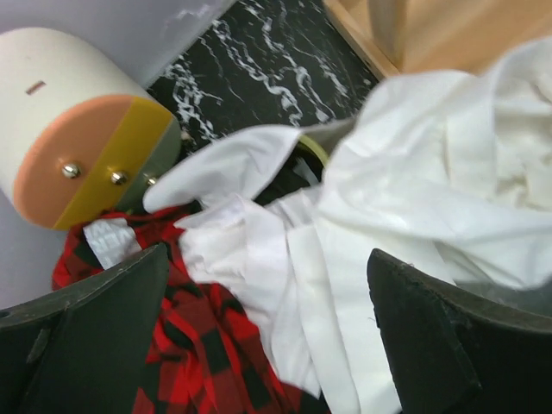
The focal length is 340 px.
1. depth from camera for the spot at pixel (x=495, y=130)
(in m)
0.381 m
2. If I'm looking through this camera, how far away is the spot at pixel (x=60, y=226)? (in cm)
47.0 cm
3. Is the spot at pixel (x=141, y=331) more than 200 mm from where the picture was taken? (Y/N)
N
